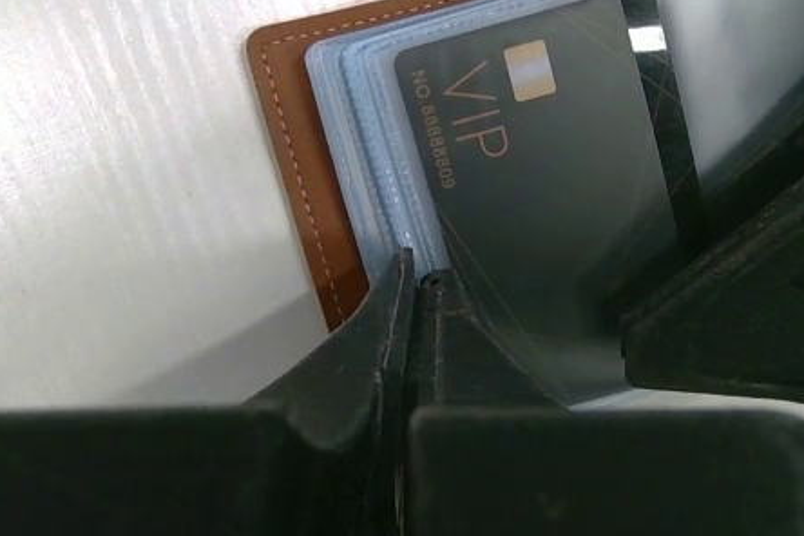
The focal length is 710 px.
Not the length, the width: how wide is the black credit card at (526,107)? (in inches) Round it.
2
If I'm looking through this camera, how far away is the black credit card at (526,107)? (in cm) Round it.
15
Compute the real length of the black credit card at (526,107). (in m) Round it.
0.08
